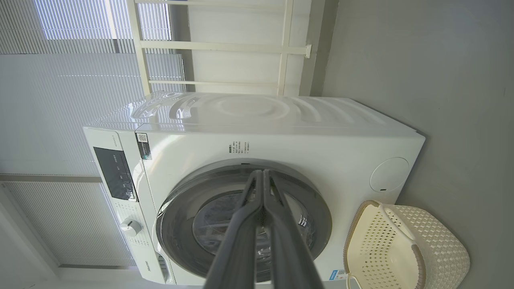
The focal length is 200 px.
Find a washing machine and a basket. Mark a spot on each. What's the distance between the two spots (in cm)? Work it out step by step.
Washing machine: at (181, 145), depth ≈ 42.7 cm
Basket: at (406, 254), depth ≈ 54.1 cm
Offset across the image ≈ 66.3 cm
Depth offset = 54.1 - 42.7 = 11.4 cm
Total distance = √(offset across the image² + depth offset²) = √(66.3² + 11.4²) = 67.3 cm
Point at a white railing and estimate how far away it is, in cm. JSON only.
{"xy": [284, 49], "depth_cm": 106.7}
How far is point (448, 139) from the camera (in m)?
0.423
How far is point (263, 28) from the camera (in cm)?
105.5
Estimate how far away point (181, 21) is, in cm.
102.2
